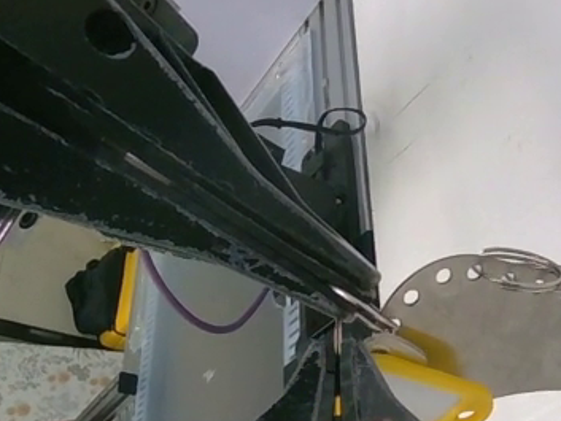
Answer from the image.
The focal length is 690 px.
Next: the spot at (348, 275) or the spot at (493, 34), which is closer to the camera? The spot at (348, 275).
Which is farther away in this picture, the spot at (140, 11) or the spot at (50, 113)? The spot at (140, 11).
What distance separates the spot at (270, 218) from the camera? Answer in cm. Around 14.2 cm.
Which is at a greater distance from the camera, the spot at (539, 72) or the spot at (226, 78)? The spot at (226, 78).
